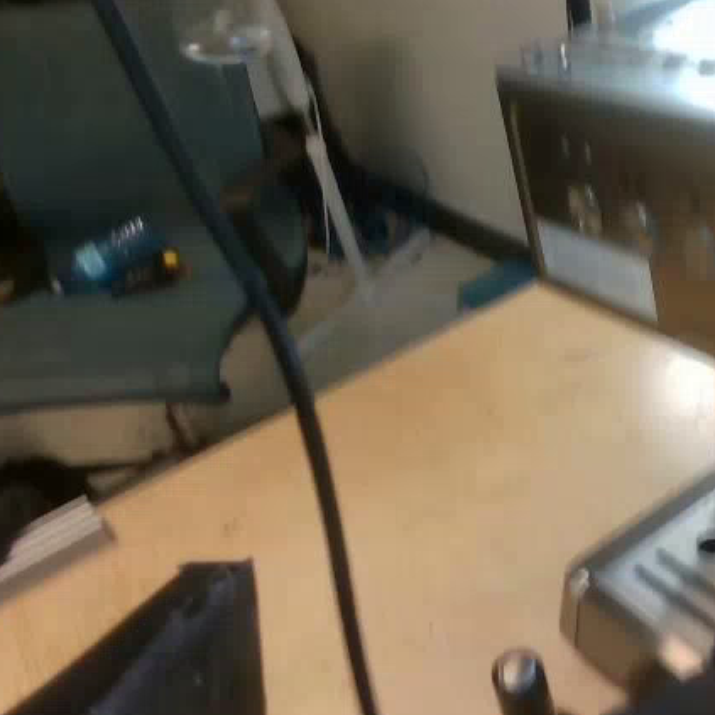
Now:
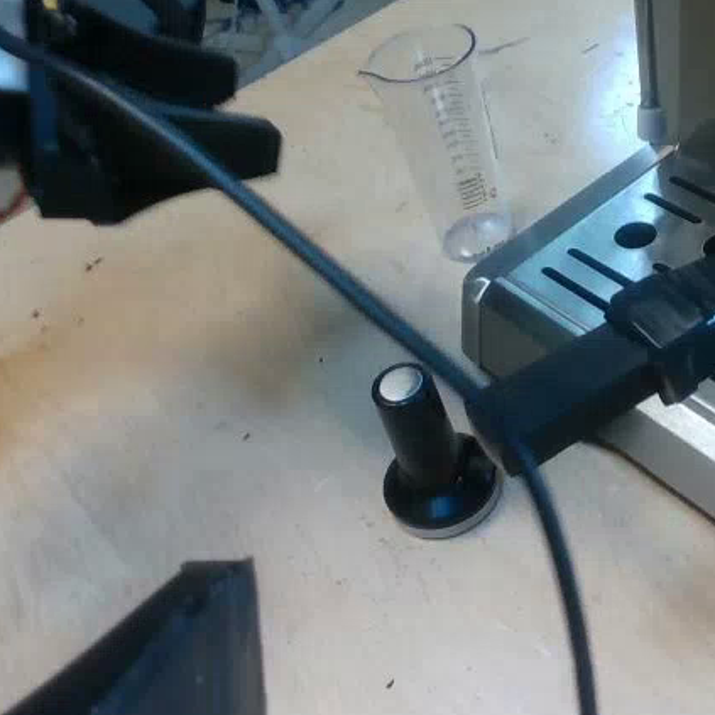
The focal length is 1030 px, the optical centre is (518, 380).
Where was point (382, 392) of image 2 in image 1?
[503, 680]
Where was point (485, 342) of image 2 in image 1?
[581, 625]
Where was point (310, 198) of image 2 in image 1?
[422, 477]
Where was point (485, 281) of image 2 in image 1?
[585, 572]
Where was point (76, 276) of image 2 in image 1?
[218, 538]
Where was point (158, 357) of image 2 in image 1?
[289, 619]
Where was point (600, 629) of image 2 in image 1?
out of view
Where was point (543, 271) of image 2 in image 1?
[634, 567]
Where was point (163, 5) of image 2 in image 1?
[271, 264]
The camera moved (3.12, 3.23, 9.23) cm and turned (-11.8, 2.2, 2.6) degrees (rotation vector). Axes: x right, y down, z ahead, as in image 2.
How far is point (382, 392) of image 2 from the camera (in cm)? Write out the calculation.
In image 1: (503, 680)
Lens distortion: small
With the camera's turn undone = (503, 680) rotated by (11.8, -2.2, -2.6) degrees = (473, 461)
Disparity in x = 473 - 382 = 91 px
Pixels from centre = 473 - 518 = -45 px
Depth = (focal length * move right - pixels from centre * move ahead) / disparity = (1030 * 3.12 - (-45) * 9.23) / 91 = (3213.6 - (-415.35)) / 91 = 3628.95 / 91 = 39.9 cm
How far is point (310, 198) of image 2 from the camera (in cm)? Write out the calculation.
In image 1: (422, 477)
Lens distortion: small
With the camera's turn undone = (422, 477) rotated by (11.8, -2.2, -2.6) degrees = (381, 269)
Disparity in x = 381 - 310 = 71 px
Pixels from centre = 381 - 518 = -137 px
Depth = (focal length * move right - pixels from centre * move ahead) / disparity = (1030 * 3.12 - (-137) * 9.23) / 71 = (3213.6 - (-1264.51)) / 71 = 4478.11 / 71 = 63.1 cm
